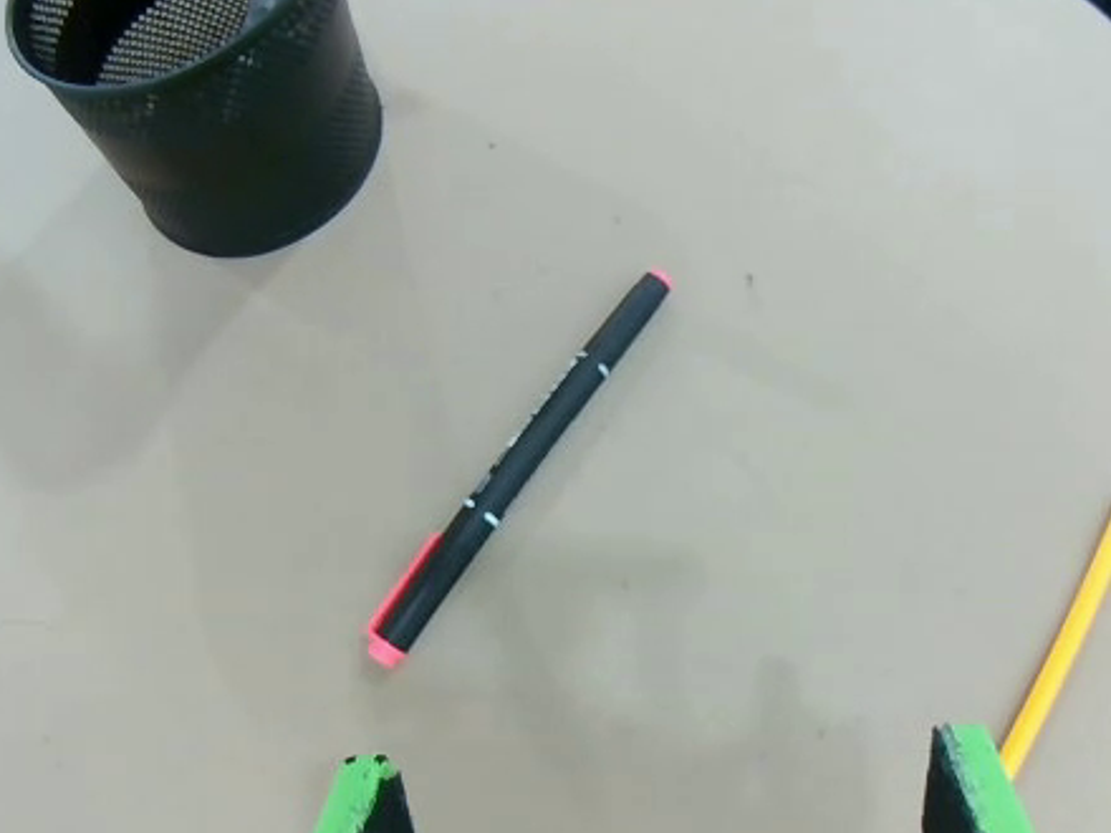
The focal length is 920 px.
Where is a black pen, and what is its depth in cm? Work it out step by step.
Position in the image: (521, 463)
Opposite edges: (374, 657), (654, 273)
Apparent span = √((654 - 374)² + (657 - 273)²) = 475 px
True span ≈ 13.0 cm
Distance = focal length × true span / apparent span = 920 × 13.0 / 475 = 25.2 cm
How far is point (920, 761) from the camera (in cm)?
25.6
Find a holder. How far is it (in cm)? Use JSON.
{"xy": [200, 79], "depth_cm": 15.8}
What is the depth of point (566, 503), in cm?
24.9
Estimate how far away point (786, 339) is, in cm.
26.2
